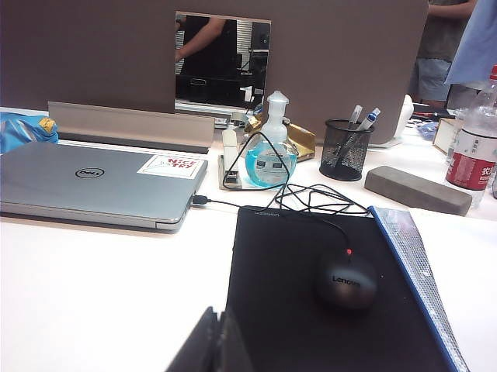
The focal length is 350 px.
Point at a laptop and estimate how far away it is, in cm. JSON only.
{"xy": [119, 187], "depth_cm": 50.4}
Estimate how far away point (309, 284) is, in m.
0.38
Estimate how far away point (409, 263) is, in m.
0.41
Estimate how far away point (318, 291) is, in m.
0.35
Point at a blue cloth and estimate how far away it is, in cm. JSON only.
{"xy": [19, 129], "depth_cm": 64.4}
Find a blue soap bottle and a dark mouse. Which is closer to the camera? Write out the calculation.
Blue soap bottle: pixel (266, 170), depth ≈ 58.9 cm
Dark mouse: pixel (345, 277), depth ≈ 35.1 cm
Comparison: 35.1 < 58.9
Answer: dark mouse
